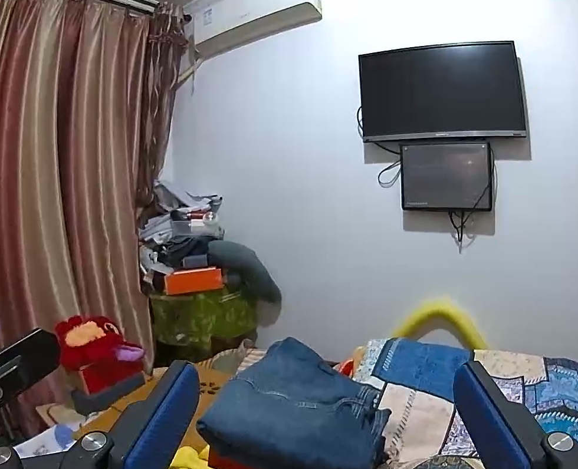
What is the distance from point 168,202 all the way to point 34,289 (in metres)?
0.92

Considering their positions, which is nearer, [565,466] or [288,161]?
[565,466]

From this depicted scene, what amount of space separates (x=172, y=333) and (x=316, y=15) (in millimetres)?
1780

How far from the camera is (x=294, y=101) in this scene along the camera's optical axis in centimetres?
177.0

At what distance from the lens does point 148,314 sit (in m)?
1.76

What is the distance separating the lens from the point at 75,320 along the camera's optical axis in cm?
111.6

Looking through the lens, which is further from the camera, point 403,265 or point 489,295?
point 403,265

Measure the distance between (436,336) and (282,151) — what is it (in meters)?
1.17

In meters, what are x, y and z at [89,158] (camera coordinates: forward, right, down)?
(1.640, -1.029, -0.411)

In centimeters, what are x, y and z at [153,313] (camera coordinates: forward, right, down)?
(175.5, -71.0, 39.1)

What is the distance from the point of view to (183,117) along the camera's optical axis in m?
2.18

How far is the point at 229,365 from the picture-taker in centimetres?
120.6

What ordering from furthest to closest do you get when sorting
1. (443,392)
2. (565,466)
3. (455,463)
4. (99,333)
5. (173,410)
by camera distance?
(99,333) > (443,392) > (455,463) > (173,410) > (565,466)

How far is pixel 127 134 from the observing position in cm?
187.6

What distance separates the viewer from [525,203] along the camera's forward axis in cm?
124.3

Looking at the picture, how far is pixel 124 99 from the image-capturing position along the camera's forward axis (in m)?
1.82

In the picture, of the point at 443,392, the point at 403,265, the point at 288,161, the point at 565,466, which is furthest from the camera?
the point at 288,161

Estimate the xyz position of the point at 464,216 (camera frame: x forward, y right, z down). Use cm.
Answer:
(138.6, 72.6, -8.8)

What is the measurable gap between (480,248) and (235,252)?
110.6cm

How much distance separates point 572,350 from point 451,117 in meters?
1.13

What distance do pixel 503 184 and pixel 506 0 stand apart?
88.7 centimetres

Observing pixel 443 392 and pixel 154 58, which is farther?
pixel 154 58

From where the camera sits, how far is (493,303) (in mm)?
1339
